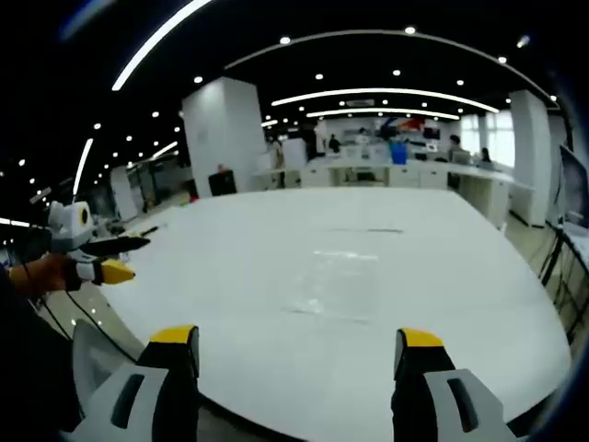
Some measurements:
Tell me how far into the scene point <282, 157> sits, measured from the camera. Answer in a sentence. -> In camera coordinates, point <282, 157> has a depth of 2.729 meters.
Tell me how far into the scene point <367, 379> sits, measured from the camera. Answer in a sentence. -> In camera coordinates, point <367, 379> has a depth of 0.197 meters.
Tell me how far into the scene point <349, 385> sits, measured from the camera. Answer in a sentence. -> In camera coordinates, point <349, 385> has a depth of 0.197 meters.
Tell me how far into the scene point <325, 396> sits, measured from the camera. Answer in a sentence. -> In camera coordinates, point <325, 396> has a depth of 0.188 meters.
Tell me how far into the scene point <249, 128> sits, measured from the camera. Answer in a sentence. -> In camera coordinates, point <249, 128> has a depth of 2.827 meters.
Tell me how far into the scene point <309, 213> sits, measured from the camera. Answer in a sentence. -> In camera coordinates, point <309, 213> has a depth of 0.819 meters.
